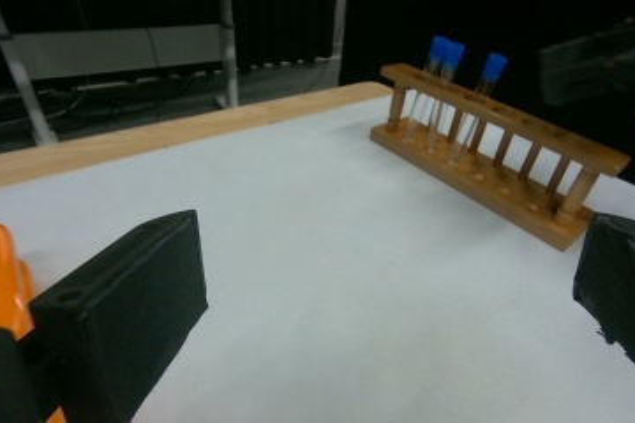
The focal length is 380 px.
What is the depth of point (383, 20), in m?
1.318
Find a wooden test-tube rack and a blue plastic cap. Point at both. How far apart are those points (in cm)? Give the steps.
Wooden test-tube rack: at (549, 212), depth ≈ 35.1 cm
Blue plastic cap: at (496, 60), depth ≈ 33.4 cm
Difference in the image plane ≈ 14.4 cm
Depth difference = 35.1 − 33.4 = 1.7 cm
Straight-line distance = √(difference in the image plane² + depth difference²) = √(14.4² + 1.7²) = 14.5 cm
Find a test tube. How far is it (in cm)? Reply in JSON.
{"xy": [440, 43], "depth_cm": 35.4}
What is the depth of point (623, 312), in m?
0.074
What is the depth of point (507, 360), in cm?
23.9
